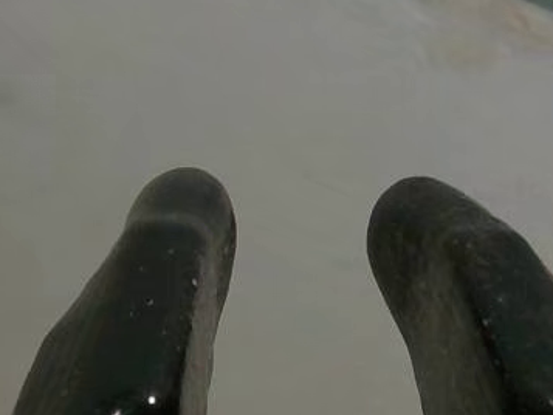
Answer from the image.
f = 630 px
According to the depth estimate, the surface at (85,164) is 36.0 centimetres from the camera.
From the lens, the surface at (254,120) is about 33.7 centimetres away.
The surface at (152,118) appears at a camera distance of 34.0 centimetres.
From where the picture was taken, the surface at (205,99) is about 33.2 centimetres away.
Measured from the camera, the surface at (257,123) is 33.9 centimetres away.
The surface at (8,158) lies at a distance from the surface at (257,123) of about 14.8 centimetres.
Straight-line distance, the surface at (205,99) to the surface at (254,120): 2.9 centimetres.
